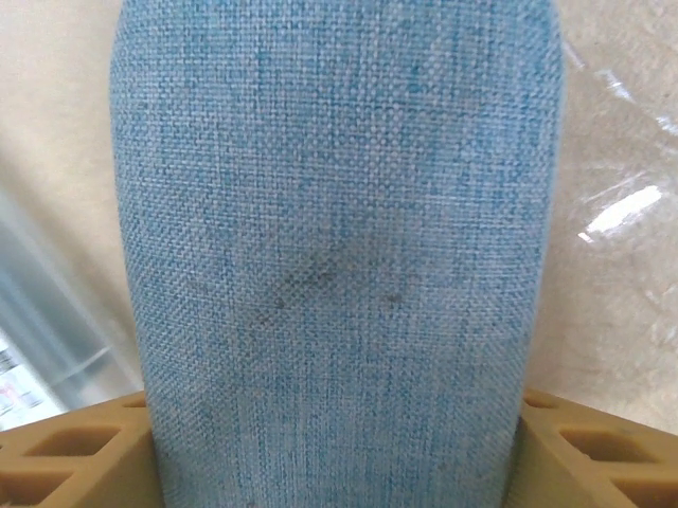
Query: camera to the grey-blue fabric pouch located at [334, 243] distance pls
Write "missing" for anything that's not in the picture.
Result: roughly 2.3 in
